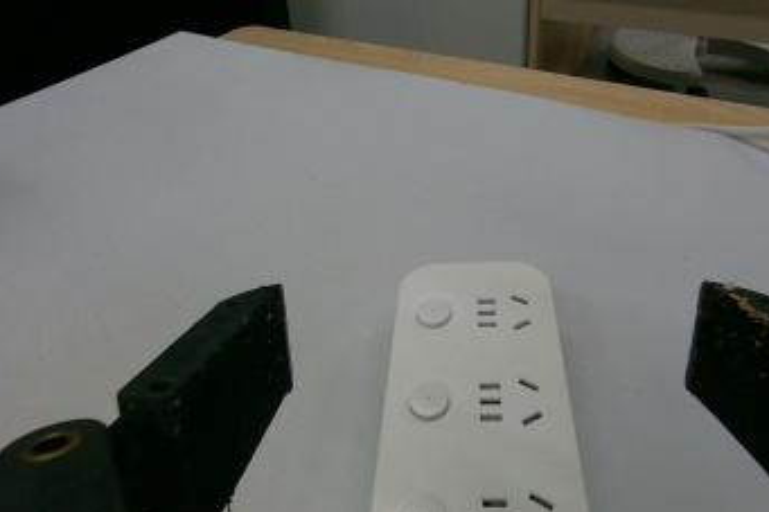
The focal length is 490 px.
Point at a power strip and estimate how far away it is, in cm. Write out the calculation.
Pixel: (476, 461)
Edges: (386, 402), (569, 402)
Size in the image = 569 - 386 = 183 px
Actual size ≈ 6.5 cm
Depth = focal length * actual size / size in the image = 490 * 6.5 / 183 = 17.4 cm
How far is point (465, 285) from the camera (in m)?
0.215
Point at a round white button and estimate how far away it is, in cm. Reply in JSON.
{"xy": [434, 310], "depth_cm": 20.4}
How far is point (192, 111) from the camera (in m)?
0.431
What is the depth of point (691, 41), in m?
1.566
